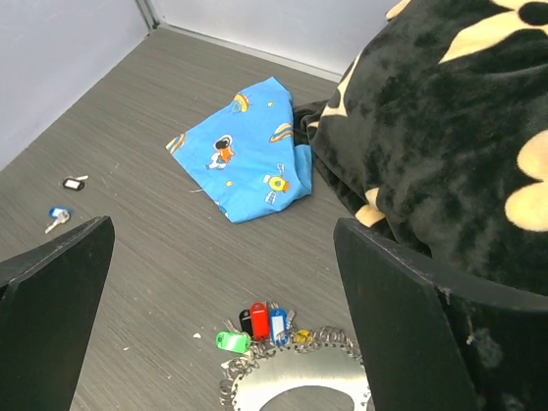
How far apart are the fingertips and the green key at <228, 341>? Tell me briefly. The green key at <228, 341> sits 419 mm from the gripper's fingertips.
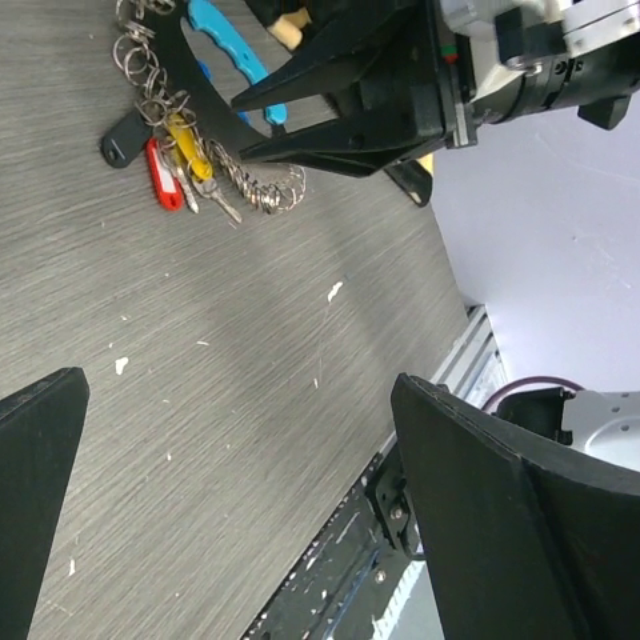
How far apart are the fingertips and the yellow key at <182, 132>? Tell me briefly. The yellow key at <182, 132> sits 254 mm from the gripper's fingertips.
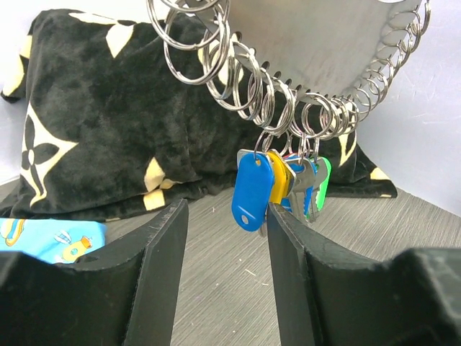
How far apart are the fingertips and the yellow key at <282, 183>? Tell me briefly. The yellow key at <282, 183> sits 32 mm from the gripper's fingertips.
